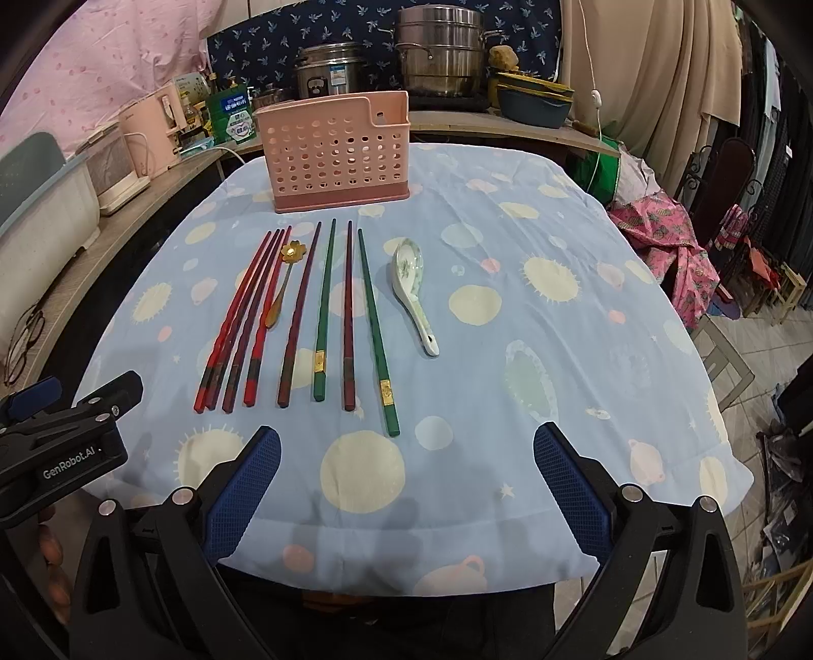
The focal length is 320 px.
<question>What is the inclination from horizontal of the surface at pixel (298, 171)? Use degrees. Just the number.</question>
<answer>89</answer>
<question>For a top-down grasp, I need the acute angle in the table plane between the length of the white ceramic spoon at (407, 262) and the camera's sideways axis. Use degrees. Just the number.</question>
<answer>85</answer>
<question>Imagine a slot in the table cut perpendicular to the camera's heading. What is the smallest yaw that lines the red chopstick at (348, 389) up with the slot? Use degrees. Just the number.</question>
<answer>83</answer>
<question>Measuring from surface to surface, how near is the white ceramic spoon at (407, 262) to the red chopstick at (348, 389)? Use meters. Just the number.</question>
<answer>0.035</answer>
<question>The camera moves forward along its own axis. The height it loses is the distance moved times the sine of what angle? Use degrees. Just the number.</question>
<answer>50</answer>
